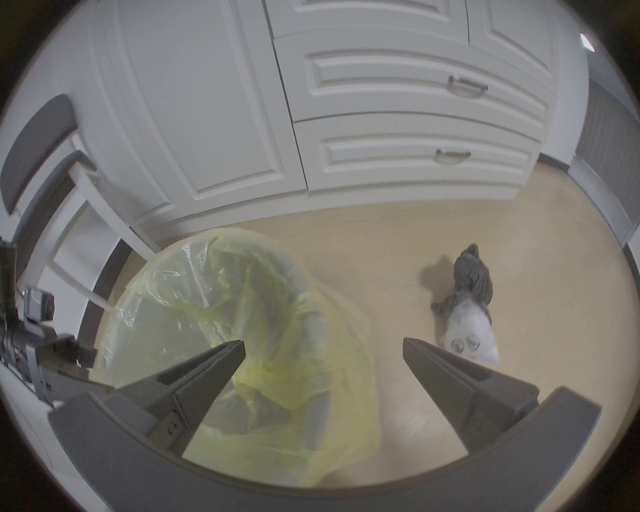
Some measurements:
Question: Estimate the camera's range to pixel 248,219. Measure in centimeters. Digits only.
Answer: 55.3

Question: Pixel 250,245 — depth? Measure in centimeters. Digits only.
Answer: 13.8

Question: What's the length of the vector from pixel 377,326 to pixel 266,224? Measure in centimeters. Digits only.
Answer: 42.9

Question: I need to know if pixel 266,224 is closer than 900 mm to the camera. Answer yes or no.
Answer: yes

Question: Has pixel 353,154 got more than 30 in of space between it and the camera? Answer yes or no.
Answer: no

